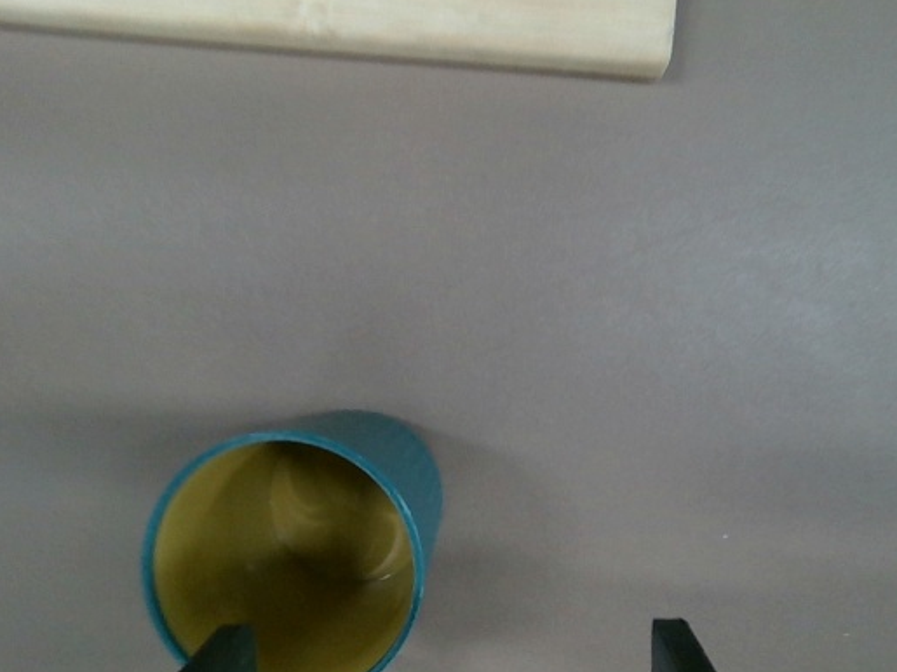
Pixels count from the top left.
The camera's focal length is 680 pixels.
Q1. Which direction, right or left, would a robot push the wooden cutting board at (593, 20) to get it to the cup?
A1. left

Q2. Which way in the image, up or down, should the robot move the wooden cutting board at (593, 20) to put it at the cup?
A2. down

